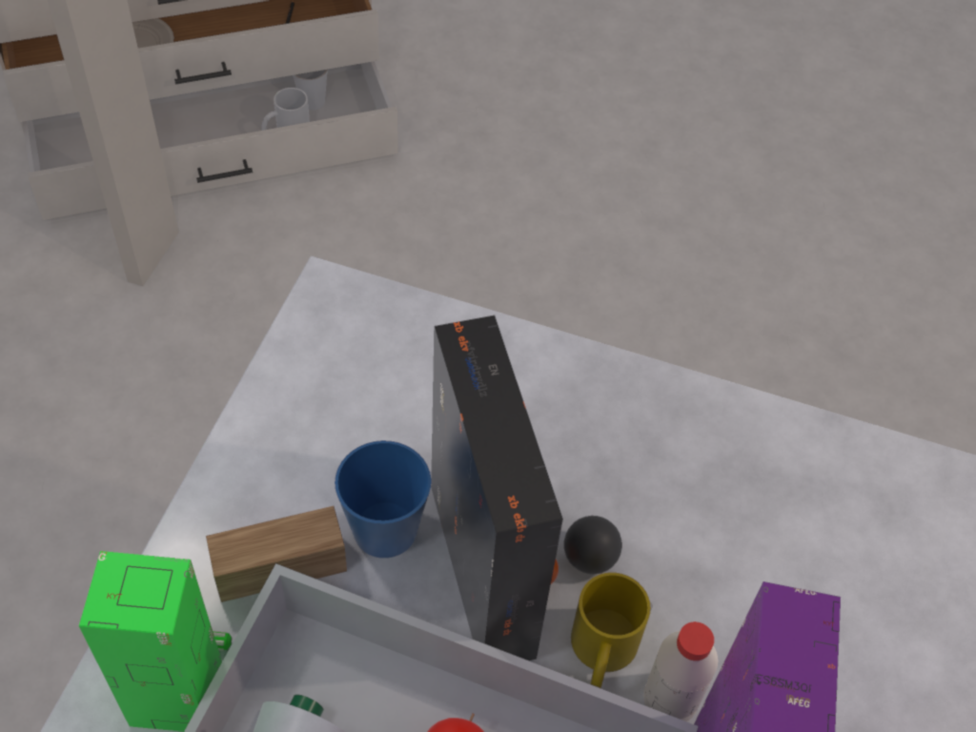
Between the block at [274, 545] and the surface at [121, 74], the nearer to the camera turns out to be the block at [274, 545].
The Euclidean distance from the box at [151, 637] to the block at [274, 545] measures 0.23 metres.
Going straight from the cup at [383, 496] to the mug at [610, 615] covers 0.25 metres.
